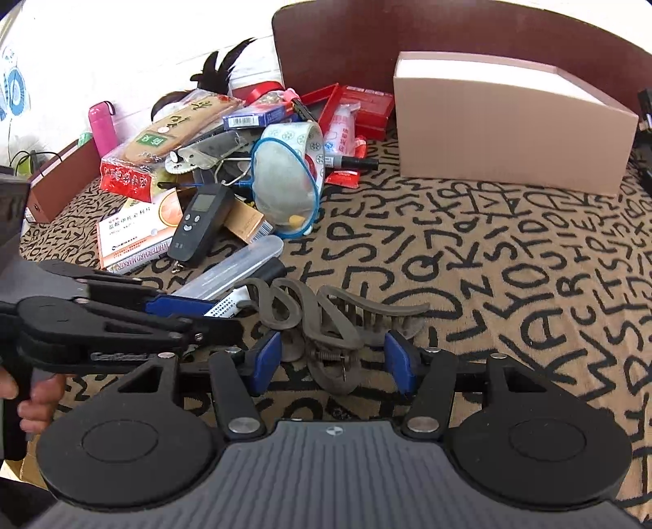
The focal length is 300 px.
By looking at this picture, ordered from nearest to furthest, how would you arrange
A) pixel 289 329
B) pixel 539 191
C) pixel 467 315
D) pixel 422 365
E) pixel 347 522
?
1. pixel 347 522
2. pixel 422 365
3. pixel 289 329
4. pixel 467 315
5. pixel 539 191

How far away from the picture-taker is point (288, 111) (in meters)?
0.356

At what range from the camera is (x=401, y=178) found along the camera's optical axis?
0.326 metres

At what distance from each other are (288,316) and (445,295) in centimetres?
11.0

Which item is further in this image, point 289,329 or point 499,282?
point 499,282

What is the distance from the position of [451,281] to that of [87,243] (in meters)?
0.466

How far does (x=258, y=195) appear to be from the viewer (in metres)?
0.278

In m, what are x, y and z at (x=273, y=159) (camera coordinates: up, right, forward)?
(0.094, -0.054, 0.257)

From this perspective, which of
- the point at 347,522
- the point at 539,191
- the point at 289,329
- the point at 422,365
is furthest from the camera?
the point at 539,191

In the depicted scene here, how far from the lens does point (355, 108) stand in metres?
0.385

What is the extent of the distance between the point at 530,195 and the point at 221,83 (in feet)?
1.821

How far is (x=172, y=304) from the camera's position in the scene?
180 mm

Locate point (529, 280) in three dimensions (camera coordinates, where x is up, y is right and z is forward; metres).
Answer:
(-0.011, 0.145, 0.194)

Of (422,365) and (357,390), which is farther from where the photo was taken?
(357,390)

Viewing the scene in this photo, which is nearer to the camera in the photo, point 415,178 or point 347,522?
point 347,522

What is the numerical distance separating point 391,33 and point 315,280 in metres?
0.453

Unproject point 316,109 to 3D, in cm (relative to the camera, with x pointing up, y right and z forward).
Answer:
(21.9, -2.5, 38.7)

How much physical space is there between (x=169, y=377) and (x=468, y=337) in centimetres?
16.1

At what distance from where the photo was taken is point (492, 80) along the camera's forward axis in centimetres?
22.3

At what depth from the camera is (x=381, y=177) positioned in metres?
0.332

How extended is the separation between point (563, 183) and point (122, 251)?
501 millimetres

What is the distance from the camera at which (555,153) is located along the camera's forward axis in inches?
9.82

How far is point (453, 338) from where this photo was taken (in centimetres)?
17.0
